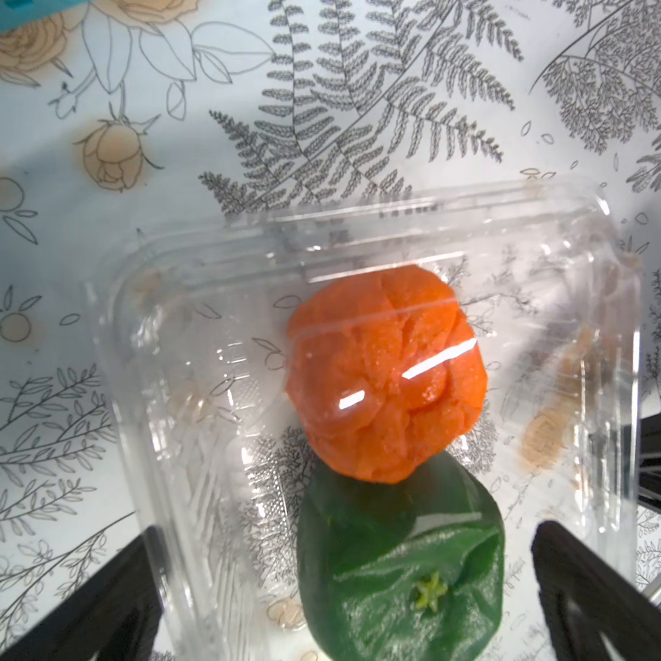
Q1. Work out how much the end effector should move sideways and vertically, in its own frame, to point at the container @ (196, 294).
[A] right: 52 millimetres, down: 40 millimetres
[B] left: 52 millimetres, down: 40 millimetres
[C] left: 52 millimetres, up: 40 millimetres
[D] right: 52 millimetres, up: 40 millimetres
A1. [C] left: 52 millimetres, up: 40 millimetres

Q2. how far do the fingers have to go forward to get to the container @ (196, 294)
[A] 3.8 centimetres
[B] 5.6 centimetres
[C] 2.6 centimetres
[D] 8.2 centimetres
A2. [B] 5.6 centimetres

